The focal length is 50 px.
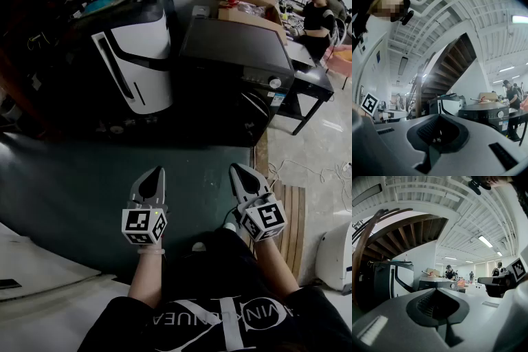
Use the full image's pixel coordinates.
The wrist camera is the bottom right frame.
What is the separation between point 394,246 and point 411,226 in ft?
2.669

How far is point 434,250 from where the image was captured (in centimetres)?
237.9

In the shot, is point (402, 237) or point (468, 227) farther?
point (468, 227)

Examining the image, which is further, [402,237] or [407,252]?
[407,252]

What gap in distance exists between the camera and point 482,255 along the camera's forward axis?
416.1 cm

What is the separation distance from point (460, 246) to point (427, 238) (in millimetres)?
2188

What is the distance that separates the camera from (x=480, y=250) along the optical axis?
3.331m

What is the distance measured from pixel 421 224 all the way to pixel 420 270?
5.376ft

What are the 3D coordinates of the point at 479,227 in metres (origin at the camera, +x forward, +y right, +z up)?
(1.228, 1.262, 1.156)

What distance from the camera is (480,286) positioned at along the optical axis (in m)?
2.502

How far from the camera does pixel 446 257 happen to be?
5.079 meters

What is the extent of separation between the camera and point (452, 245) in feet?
10.238

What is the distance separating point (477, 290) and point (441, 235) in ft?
11.684

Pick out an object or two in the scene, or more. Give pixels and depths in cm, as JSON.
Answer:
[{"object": "washing machine", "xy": [438, 284], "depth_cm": 69.2}]

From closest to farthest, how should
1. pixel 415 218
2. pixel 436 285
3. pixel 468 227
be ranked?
pixel 436 285, pixel 415 218, pixel 468 227

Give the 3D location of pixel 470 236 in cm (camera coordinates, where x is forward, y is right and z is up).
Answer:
(188.0, 129.3, 117.0)

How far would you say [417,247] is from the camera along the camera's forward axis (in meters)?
2.019

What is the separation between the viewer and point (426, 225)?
49.80 inches
